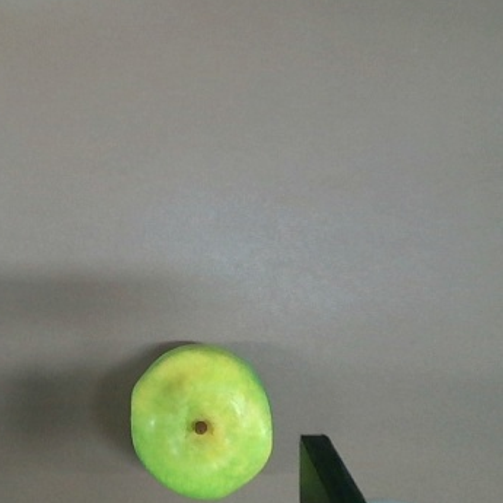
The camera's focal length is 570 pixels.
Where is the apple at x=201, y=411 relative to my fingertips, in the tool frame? right by 28 millimetres, down by 42 millimetres, forward by 124 millimetres
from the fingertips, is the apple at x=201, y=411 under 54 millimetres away no
